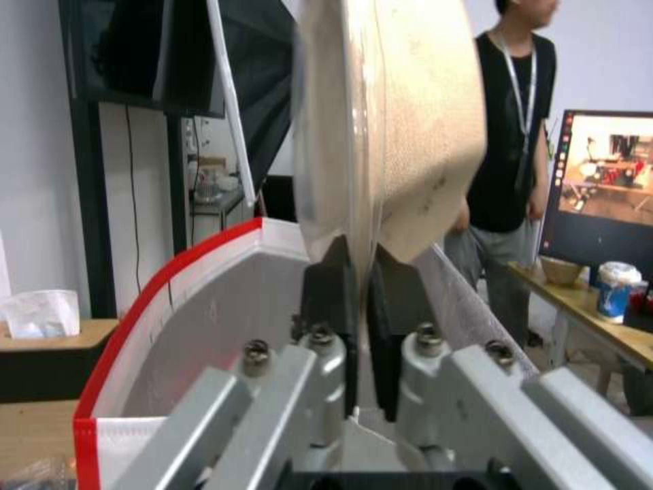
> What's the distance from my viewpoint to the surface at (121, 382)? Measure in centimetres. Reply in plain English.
The surface at (121, 382) is at a depth of 18 centimeters.
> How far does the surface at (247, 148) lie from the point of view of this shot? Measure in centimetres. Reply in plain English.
The camera is separated from the surface at (247, 148) by 112 centimeters.
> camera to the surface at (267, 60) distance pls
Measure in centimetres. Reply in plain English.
Relative to the camera, the surface at (267, 60) sits at a depth of 110 centimeters.
